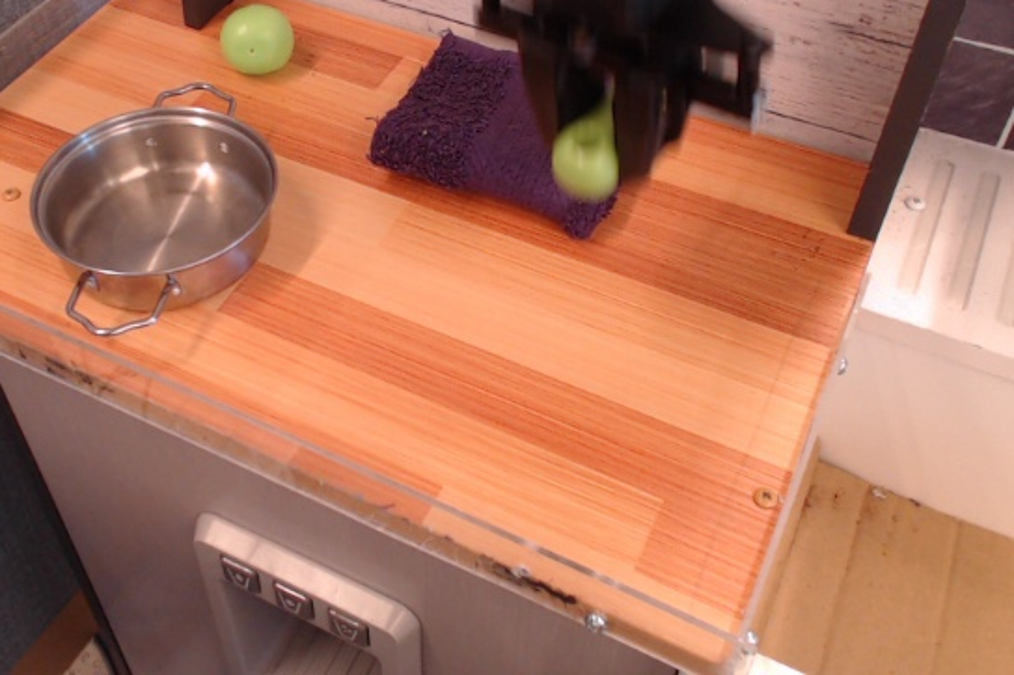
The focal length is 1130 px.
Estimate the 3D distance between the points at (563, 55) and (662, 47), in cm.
4.1
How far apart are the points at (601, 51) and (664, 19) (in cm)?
2.7
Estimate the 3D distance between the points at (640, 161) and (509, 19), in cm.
6.4
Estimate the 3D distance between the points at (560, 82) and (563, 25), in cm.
1.9
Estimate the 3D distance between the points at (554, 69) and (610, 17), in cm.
3.4
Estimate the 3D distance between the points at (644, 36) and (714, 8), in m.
0.024
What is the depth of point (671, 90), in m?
0.345
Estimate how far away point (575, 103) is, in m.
0.386
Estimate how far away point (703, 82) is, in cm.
34.3
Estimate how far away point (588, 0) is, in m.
0.336
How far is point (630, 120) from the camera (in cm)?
35.5
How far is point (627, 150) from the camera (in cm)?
36.7
